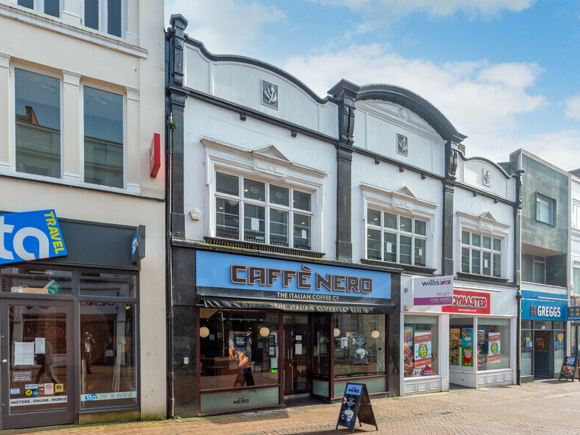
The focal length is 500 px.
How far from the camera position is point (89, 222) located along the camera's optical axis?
9.13 meters

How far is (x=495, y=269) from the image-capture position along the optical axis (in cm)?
1830

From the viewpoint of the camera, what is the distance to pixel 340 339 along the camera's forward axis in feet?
42.6

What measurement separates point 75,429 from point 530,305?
54.0 ft

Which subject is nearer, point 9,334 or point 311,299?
point 9,334

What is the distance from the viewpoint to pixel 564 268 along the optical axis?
21393 mm

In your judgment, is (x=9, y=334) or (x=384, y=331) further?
(x=384, y=331)

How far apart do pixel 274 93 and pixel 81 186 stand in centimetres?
527

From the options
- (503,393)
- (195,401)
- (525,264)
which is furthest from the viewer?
(525,264)

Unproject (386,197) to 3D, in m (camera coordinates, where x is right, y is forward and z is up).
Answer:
(2.83, 14.47, 0.60)

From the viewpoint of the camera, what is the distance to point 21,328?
28.0ft

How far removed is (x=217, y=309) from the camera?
10.8 metres

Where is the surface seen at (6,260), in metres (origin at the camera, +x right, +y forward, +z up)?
(-4.70, 8.33, -0.70)

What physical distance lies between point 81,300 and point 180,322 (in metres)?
1.95

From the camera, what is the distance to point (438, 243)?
15.9m

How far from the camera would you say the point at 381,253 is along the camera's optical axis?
46.9 feet

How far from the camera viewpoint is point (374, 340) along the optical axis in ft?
45.2

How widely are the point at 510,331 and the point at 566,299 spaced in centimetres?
470

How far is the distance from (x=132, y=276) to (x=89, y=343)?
142cm

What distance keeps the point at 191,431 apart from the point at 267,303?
3208mm

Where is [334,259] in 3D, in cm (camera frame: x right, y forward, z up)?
(115, 1292, -109)

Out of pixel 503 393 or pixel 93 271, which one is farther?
pixel 503 393

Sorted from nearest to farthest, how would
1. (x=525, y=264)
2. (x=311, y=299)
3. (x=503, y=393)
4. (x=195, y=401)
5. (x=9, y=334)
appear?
(x=9, y=334) < (x=195, y=401) < (x=311, y=299) < (x=503, y=393) < (x=525, y=264)
